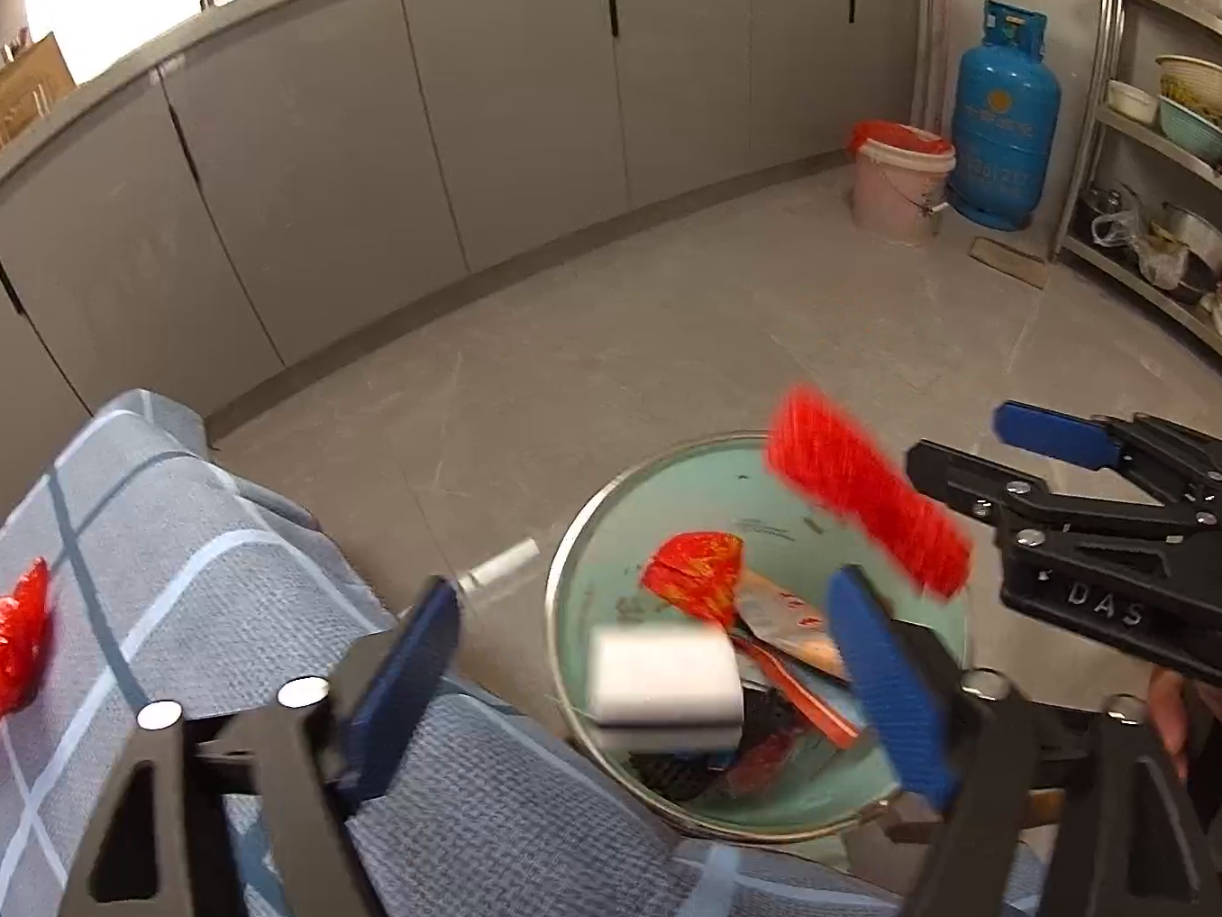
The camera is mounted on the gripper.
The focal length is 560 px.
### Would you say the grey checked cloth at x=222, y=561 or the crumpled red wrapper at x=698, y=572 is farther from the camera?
Probably the crumpled red wrapper.

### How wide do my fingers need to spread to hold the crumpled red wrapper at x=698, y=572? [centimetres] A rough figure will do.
Around 6 cm, I'd say.

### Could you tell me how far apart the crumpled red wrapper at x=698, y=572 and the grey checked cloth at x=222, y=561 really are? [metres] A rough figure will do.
Roughly 0.27 m.

